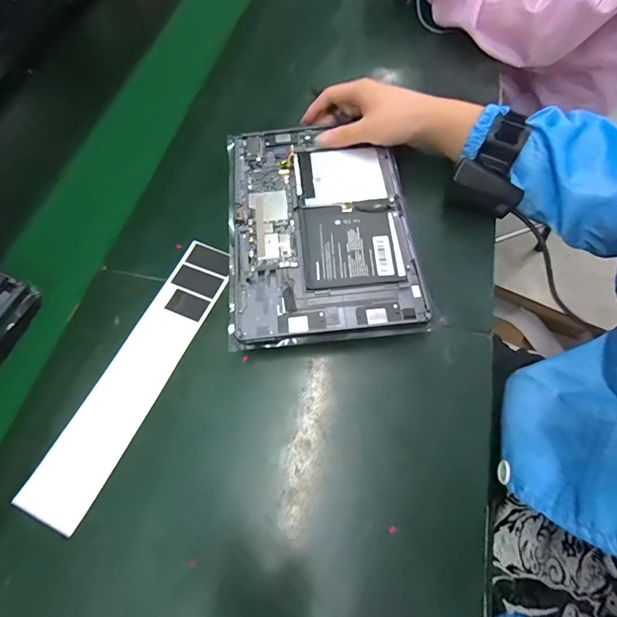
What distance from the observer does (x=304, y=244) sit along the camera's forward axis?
370 millimetres

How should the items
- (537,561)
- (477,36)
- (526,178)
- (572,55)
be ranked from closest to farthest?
1. (537,561)
2. (526,178)
3. (477,36)
4. (572,55)

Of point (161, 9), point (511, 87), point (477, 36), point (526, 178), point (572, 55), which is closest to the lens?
point (526, 178)

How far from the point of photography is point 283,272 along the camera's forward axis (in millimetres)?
358

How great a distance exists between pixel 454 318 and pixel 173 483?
11.10 inches

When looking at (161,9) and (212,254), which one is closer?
(212,254)

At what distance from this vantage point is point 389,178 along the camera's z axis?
0.40 meters

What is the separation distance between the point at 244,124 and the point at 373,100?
0.18 metres

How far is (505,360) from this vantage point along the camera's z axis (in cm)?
56.2

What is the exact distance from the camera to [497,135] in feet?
1.23

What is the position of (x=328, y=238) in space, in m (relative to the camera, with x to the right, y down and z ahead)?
(0.019, -0.067, 0.371)

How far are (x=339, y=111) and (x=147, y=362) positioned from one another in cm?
34.0

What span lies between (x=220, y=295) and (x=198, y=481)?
0.552ft

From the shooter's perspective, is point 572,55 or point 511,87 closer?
point 572,55

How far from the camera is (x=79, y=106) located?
1.18 metres

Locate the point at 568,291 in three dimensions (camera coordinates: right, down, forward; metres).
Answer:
(0.679, -0.044, 1.011)

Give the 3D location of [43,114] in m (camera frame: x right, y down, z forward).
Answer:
(-0.754, -0.552, 1.098)

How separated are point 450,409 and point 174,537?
0.24m

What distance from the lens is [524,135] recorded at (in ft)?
1.22

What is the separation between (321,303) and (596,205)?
0.876 ft

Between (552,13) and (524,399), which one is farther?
(552,13)

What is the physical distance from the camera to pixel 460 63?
536 millimetres

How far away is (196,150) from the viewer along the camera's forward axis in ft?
1.61
